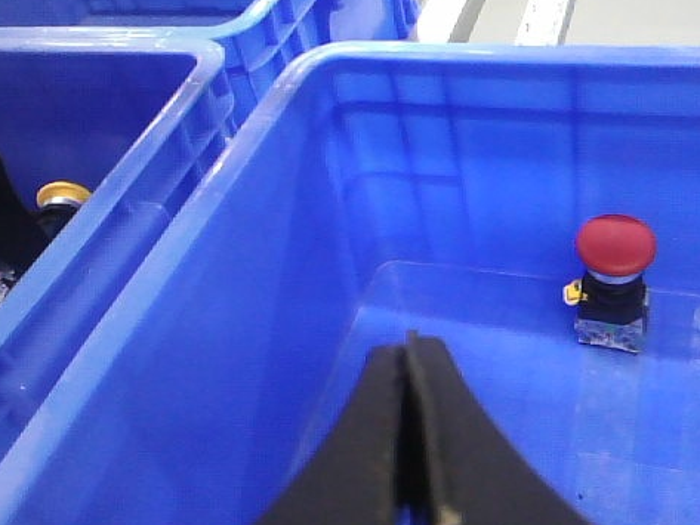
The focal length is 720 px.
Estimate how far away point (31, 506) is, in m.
0.215
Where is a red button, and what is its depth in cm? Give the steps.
Pixel: (616, 244)
Edge pixels: (576, 245), (656, 245)
Size in pixels = 656 − 576 = 80 px
Physical size ≈ 3.6 cm
Distance from the camera = focal length × physical size ÷ size in pixels = 720 × 3.6 ÷ 80 = 32.4 cm
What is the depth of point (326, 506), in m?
0.072
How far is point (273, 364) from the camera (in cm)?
34.4
